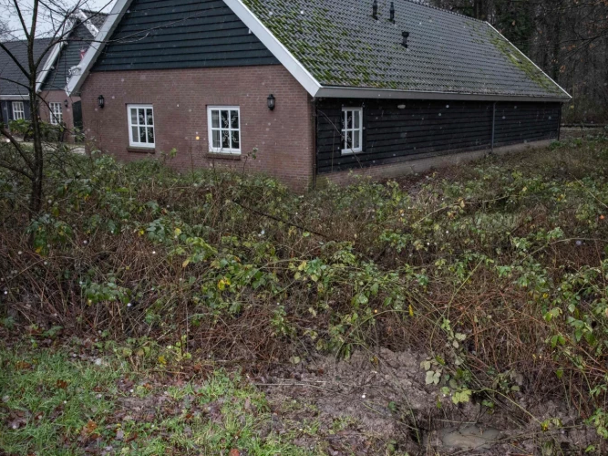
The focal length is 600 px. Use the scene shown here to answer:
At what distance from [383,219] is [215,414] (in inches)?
173

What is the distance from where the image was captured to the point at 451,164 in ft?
59.9

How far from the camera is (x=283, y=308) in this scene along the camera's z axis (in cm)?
591

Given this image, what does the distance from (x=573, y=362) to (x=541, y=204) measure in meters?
4.95

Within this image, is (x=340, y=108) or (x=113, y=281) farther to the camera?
(x=340, y=108)

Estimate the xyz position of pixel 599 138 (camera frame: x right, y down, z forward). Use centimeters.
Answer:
(1061, -323, 2063)

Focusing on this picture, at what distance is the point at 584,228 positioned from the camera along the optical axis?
7.72m

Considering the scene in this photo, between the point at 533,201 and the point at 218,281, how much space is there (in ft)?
19.3

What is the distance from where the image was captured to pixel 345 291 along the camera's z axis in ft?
20.9

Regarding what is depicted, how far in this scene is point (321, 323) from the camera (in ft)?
20.1

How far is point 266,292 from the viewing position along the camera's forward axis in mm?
6234

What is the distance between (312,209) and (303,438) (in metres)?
5.03

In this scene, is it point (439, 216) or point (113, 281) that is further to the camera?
point (439, 216)

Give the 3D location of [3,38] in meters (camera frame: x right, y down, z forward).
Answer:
(-3.94, -2.49, 8.17)

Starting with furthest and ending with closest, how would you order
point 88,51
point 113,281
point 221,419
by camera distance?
point 88,51
point 113,281
point 221,419

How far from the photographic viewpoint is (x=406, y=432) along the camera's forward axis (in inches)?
187

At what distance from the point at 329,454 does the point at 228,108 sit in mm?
11966

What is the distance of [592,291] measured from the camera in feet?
19.4

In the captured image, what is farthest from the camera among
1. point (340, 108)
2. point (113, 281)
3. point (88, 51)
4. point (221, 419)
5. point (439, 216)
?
point (88, 51)

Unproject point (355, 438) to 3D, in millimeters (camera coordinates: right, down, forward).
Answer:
(399, 1604, 4526)

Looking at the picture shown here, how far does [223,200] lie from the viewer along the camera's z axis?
9.13 meters

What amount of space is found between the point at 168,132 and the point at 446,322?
12610 millimetres

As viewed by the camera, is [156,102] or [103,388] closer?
[103,388]
